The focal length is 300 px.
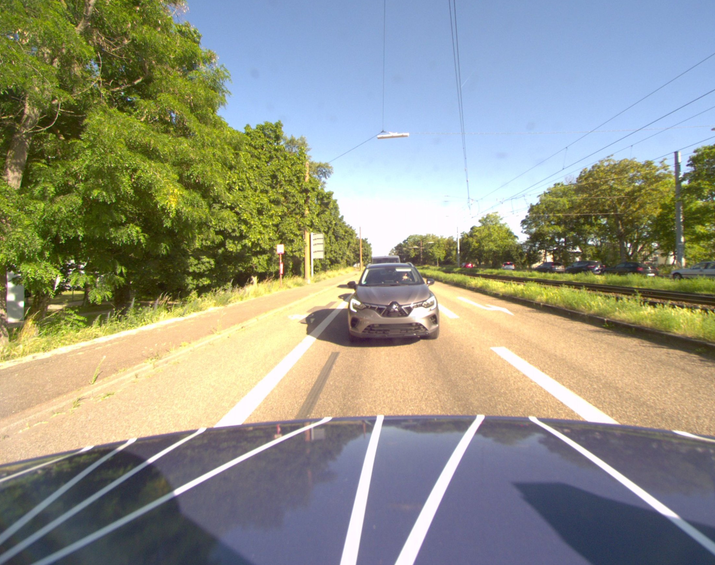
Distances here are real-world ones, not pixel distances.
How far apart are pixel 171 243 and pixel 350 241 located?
1551 inches

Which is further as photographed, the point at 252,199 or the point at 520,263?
the point at 520,263

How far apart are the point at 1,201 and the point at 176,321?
15.2 ft

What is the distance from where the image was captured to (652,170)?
28914 millimetres

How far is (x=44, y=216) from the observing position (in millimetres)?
6135

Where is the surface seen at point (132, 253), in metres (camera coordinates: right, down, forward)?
(-6.65, -0.90, 9.40)

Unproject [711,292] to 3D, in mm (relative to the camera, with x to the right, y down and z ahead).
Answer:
(14326, 400, 10830)

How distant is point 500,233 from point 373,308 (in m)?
67.8

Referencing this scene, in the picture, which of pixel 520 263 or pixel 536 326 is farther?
pixel 520 263

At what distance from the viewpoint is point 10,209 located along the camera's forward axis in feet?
22.5

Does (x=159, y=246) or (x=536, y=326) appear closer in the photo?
(x=536, y=326)

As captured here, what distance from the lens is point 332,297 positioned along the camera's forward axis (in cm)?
1627

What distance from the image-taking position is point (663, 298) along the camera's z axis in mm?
11491

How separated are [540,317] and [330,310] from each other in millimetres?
7046

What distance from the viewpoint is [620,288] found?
14696mm

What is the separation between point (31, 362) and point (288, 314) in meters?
6.23

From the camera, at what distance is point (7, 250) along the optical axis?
6.10 meters

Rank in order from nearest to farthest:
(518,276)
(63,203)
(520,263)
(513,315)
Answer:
(63,203)
(513,315)
(518,276)
(520,263)

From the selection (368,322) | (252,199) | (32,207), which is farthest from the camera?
(252,199)

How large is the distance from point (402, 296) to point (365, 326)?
3.26 ft

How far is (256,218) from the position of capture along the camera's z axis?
44.7ft

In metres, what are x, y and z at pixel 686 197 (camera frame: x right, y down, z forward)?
(31.20, -8.00, 25.18)

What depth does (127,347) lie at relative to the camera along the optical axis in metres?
6.87
